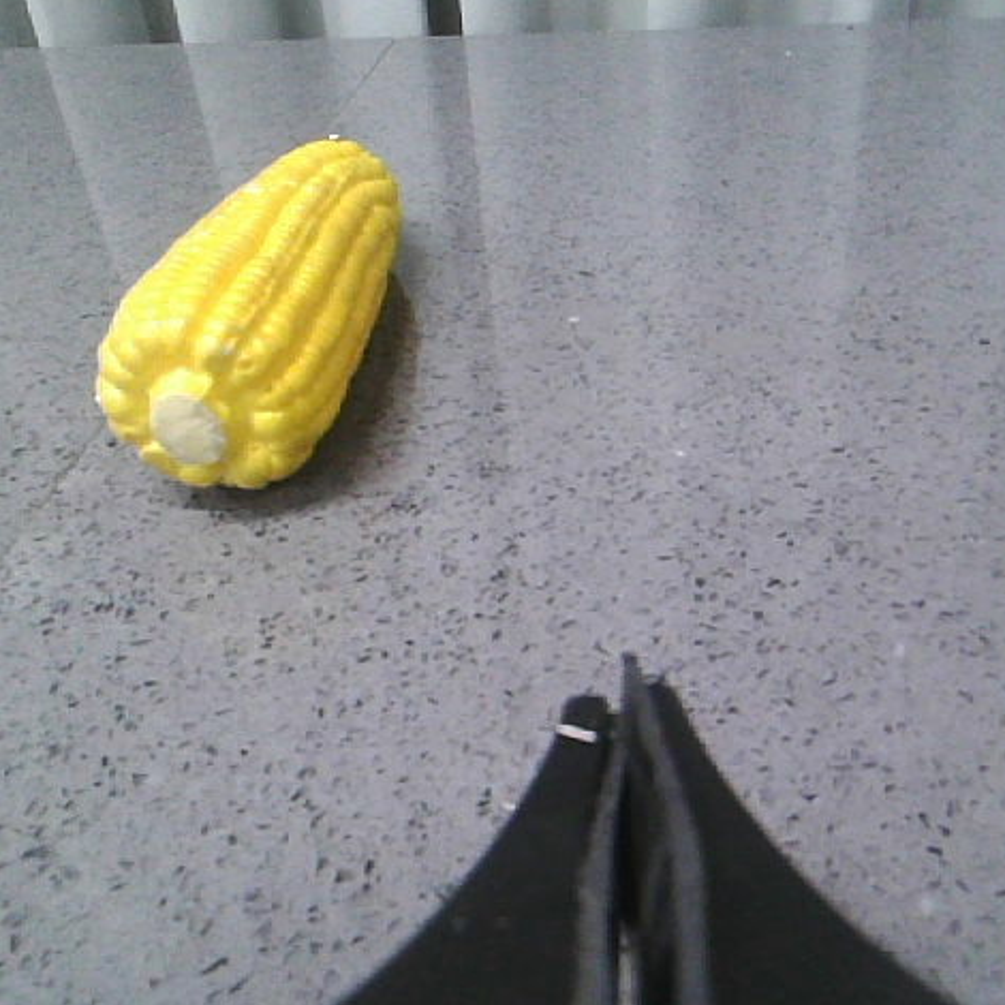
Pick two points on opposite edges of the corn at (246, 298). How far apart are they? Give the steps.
Physical size ~ 5.0 cm
Opposite edges: (171, 247), (351, 371)
Apparent size = sqrt((351 - 171)**2 + (371 - 247)**2) = 219 px
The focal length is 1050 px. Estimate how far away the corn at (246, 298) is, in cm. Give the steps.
Depth = focal length * physical size / apparent size = 1050 * 5.0 / 219 = 24.0 cm
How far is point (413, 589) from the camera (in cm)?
21.8
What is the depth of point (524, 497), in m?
0.243
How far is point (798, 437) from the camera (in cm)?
26.1
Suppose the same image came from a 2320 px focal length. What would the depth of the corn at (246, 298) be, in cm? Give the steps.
Depth = focal length * physical size / apparent size = 2320 * 5.0 / 219 = 53.0 cm
